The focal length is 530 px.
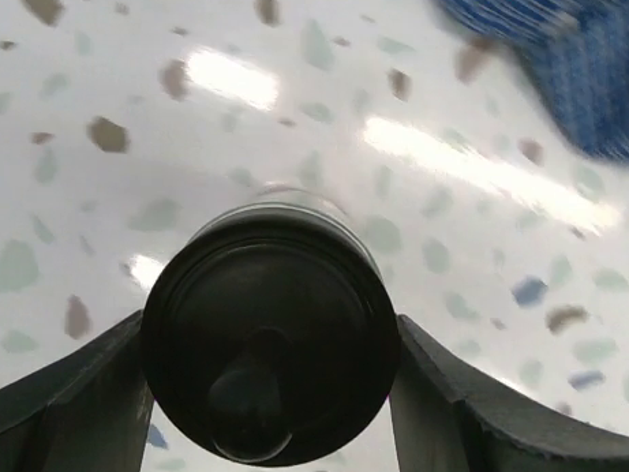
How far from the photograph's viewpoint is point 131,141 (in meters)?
0.235

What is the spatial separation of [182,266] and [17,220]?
0.523ft

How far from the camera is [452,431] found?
8.4cm

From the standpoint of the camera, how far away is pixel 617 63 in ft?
0.684

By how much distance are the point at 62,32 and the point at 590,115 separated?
0.228 meters

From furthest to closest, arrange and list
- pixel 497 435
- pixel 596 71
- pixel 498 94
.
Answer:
pixel 498 94
pixel 596 71
pixel 497 435

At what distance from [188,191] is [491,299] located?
0.149 metres

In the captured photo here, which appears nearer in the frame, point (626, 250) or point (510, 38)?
point (510, 38)

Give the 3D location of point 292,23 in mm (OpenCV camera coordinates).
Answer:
(-10, -92, 230)

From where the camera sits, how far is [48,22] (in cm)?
22.6

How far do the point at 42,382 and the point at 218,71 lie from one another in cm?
17.2

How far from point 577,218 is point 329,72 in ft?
0.434

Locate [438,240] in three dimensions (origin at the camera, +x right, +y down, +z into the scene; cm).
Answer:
(5.7, 0.2, 24.7)

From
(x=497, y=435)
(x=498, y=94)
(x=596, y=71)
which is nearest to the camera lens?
(x=497, y=435)

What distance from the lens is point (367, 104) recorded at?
0.236m

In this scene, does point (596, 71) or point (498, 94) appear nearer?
point (596, 71)

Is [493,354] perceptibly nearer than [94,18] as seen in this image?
No

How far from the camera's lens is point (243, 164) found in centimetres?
23.8

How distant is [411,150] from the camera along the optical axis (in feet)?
0.787

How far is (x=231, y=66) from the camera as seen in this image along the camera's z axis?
0.231m

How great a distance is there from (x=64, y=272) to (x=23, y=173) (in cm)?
4.8

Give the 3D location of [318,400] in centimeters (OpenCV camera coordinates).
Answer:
(0.1, 3.8, 12.4)

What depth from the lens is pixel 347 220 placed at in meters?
0.242
